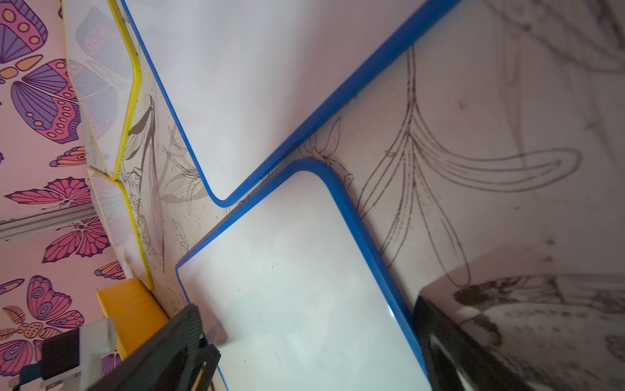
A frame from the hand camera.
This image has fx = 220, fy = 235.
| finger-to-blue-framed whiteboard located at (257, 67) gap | 119 millimetres |
